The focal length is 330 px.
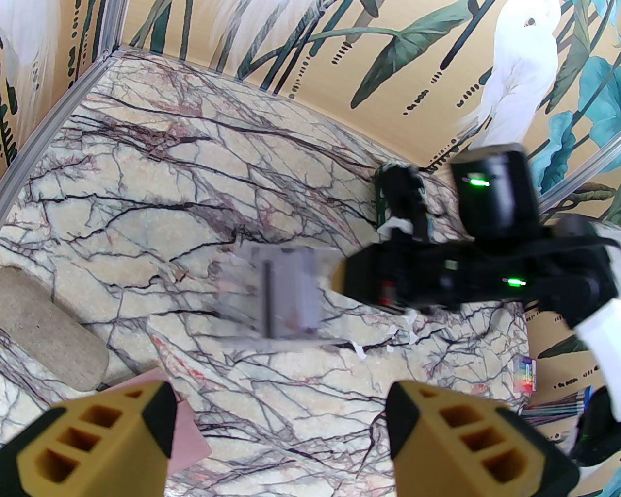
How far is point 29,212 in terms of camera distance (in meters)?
0.295

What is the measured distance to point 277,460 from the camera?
0.297 m

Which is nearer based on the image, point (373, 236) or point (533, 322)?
point (373, 236)

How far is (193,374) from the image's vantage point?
0.310 metres

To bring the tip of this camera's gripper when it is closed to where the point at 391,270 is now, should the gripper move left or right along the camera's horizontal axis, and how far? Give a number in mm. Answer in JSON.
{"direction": "right", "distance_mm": 96}

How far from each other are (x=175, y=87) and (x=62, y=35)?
0.232 metres

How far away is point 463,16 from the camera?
1.285 ft

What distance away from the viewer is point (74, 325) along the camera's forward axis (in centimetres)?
24.8

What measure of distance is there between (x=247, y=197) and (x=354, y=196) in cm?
19.9

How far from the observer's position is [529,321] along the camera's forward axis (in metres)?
0.693

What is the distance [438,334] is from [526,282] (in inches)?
13.27

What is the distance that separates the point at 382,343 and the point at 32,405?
451 millimetres

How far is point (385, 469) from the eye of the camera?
33.8 cm

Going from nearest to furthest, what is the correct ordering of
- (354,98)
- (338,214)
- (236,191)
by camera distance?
(236,191) → (338,214) → (354,98)

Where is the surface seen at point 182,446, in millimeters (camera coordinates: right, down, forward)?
(-95, 200, 252)

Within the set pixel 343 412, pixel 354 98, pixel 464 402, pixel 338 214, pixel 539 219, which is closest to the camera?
pixel 464 402

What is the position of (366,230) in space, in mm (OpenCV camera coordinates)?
(139, -14, 516)

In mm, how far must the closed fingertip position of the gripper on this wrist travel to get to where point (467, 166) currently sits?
194

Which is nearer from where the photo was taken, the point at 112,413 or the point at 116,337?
the point at 112,413

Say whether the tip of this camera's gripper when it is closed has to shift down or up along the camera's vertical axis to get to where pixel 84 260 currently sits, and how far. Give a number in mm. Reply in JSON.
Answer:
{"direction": "up", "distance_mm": 23}

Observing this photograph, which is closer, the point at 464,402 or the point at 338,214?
the point at 464,402

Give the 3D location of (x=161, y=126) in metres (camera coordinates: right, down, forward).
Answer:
(-0.177, -0.167, 0.434)

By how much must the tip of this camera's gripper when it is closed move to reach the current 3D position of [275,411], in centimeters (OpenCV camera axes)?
(-0.1, 14.7, 23.4)

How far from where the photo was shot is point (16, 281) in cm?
23.3

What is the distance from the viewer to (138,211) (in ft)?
1.193

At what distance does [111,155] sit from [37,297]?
219 mm

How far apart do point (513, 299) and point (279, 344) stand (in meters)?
0.260
